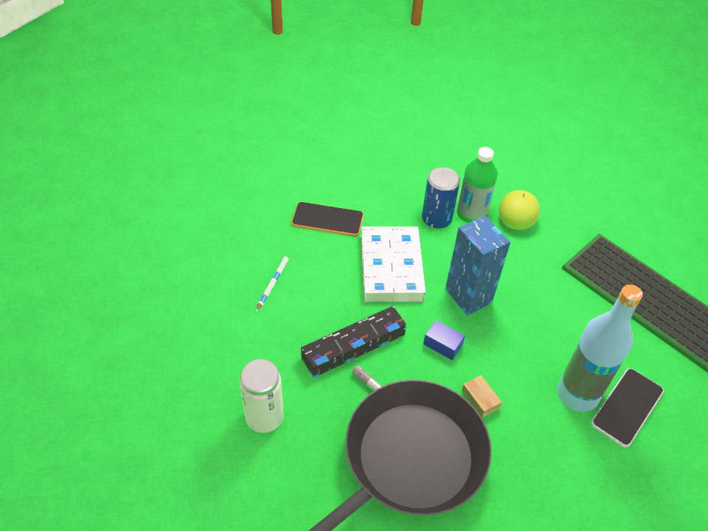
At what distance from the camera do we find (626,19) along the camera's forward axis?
2117 mm

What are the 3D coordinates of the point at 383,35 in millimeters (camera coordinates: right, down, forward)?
(81, -621, 2029)

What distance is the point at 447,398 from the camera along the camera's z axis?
1.304 m

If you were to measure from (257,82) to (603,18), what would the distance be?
3.284 feet

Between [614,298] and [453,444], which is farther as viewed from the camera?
[614,298]

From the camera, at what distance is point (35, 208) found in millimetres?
1589

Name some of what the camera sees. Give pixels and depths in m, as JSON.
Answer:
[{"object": "battery", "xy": [366, 378], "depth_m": 1.338}, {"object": "bottle", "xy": [599, 353], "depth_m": 1.194}]

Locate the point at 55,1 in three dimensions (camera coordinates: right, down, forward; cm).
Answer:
(-80.5, -71.4, 203.1)

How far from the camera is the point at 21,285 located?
57.53 inches

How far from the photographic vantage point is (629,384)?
136.1 cm

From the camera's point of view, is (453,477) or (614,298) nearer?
(453,477)

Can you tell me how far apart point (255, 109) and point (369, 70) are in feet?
1.060

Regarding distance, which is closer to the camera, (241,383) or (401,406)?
(241,383)

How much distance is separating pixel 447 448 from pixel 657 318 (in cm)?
50.2

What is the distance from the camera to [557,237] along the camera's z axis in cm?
158.9

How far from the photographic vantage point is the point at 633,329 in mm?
1448

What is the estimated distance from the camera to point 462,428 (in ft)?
4.245

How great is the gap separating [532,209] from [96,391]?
914 mm
